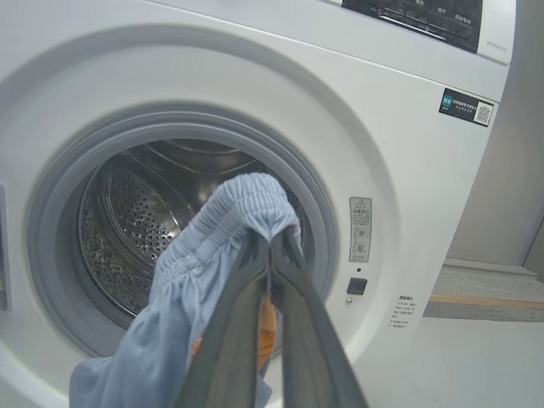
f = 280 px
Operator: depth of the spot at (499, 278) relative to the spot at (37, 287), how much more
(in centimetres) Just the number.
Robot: 108.1
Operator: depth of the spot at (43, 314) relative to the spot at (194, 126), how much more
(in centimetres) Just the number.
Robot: 4.8
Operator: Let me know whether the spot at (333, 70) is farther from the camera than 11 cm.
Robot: yes
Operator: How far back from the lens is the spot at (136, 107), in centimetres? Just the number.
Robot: 24.5
